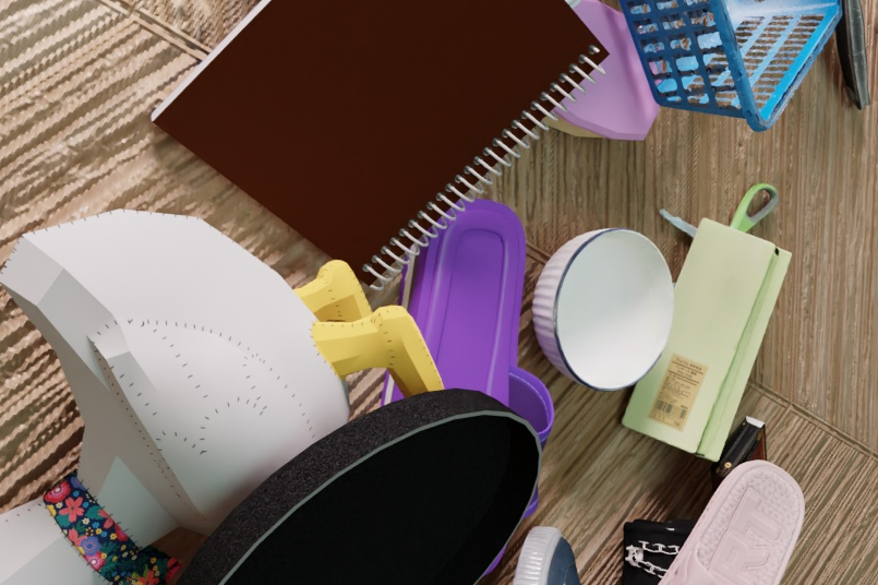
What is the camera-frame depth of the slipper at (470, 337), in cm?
66.5
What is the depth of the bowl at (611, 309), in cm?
73.8
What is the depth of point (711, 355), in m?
0.804
